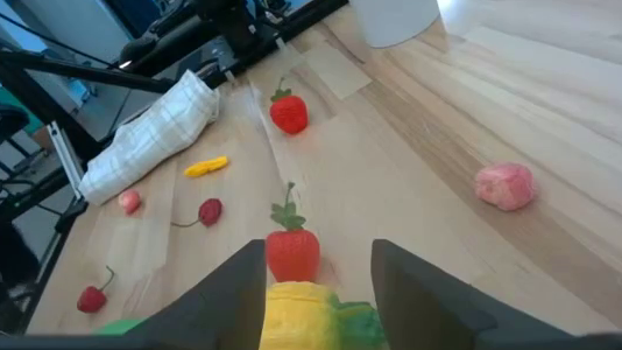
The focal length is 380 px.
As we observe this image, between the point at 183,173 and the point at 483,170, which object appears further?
the point at 183,173

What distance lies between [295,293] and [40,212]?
0.653m

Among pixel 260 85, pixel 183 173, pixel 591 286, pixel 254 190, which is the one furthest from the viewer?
pixel 260 85

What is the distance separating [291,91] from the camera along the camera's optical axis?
0.519m

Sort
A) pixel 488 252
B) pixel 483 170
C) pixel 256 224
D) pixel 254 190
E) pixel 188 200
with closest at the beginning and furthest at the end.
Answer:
1. pixel 488 252
2. pixel 483 170
3. pixel 256 224
4. pixel 254 190
5. pixel 188 200

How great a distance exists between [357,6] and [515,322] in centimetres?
46.2

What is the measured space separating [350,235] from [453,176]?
3.37 inches

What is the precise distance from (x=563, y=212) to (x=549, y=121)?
0.084 m

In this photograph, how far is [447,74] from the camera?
374mm

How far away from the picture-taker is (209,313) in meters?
0.062

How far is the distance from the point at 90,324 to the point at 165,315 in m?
0.363

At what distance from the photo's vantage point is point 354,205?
0.302m

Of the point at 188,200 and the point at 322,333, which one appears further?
the point at 188,200

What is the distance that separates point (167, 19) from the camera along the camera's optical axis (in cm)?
105.8

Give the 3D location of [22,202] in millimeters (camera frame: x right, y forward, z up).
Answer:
(-542, 666, -51)

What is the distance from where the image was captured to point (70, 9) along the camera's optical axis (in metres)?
3.744

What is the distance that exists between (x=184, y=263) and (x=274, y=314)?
178 mm

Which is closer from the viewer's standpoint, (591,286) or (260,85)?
(591,286)

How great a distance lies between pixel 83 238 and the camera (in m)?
0.498

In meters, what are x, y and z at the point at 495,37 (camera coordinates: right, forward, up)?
(0.179, 0.381, 0.133)

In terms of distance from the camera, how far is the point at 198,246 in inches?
14.03

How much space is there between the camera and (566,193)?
0.754 feet

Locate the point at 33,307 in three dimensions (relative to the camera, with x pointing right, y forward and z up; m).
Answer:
(-0.334, 0.424, -0.159)
